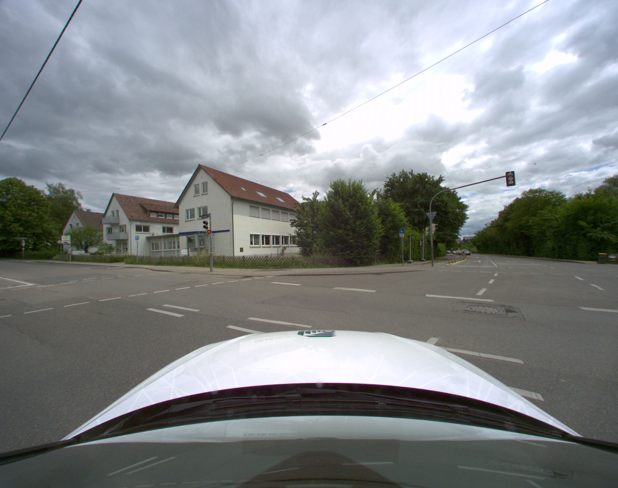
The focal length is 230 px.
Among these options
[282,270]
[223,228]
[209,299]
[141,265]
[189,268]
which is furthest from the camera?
[223,228]

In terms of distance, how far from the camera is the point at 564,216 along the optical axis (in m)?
26.7

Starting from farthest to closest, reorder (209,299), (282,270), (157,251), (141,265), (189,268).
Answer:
(157,251)
(141,265)
(189,268)
(282,270)
(209,299)

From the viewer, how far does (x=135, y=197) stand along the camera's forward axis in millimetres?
41150

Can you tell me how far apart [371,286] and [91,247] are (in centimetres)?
7465

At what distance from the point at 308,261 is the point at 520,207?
51.0m

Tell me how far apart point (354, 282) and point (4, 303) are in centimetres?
1168

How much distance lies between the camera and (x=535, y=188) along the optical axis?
43202 millimetres

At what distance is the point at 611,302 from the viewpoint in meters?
5.59

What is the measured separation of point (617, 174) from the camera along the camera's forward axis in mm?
49811

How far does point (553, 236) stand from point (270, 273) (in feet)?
128

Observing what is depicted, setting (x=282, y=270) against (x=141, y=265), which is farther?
(x=141, y=265)

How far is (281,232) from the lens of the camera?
31766 millimetres

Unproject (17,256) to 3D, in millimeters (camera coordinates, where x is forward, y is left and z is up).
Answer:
(45648, 58497, -2594)

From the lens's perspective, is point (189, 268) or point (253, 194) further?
point (253, 194)

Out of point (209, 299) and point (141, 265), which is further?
point (141, 265)

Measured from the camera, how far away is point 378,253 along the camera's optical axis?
19618 mm

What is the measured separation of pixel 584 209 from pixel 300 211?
3105 cm

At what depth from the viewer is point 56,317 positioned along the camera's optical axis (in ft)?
18.7

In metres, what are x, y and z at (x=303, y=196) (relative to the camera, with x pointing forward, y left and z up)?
(27.84, 1.21, 5.49)

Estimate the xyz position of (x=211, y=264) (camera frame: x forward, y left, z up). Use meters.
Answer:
(17.72, 7.83, -1.62)

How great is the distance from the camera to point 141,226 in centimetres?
3814

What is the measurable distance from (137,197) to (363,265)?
43.4 m
